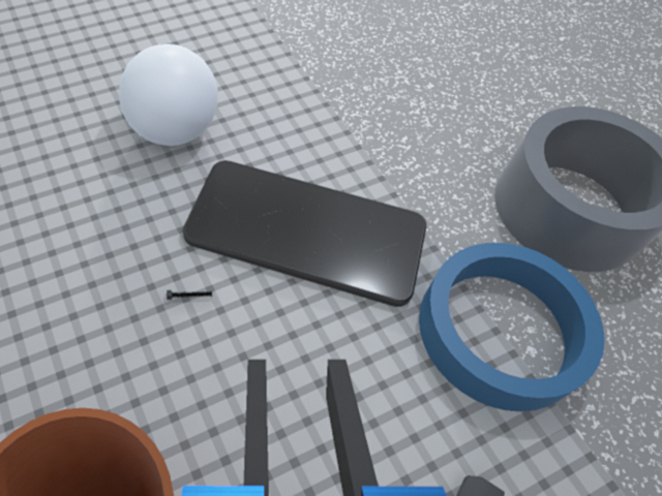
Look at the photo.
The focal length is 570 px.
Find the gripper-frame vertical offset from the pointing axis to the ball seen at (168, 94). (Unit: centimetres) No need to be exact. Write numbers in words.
Five centimetres up
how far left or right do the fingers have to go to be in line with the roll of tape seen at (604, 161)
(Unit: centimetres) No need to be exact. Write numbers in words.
Twenty-three centimetres right
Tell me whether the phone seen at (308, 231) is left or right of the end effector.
Right
